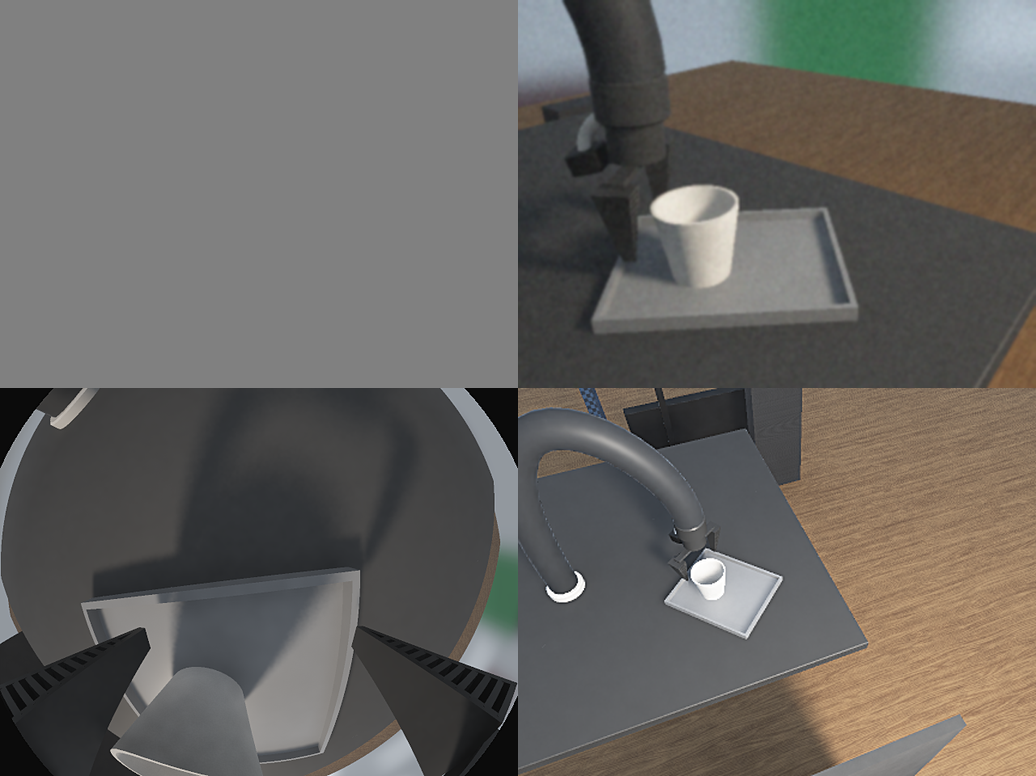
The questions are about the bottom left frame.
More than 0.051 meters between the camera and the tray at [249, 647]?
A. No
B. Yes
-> B. Yes
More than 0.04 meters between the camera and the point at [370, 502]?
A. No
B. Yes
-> B. Yes
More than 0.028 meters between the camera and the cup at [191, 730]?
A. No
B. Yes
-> B. Yes
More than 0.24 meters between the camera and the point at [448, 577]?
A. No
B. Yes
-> A. No
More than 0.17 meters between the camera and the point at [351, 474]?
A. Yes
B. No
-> B. No
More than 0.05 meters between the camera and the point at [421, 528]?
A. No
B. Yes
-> B. Yes
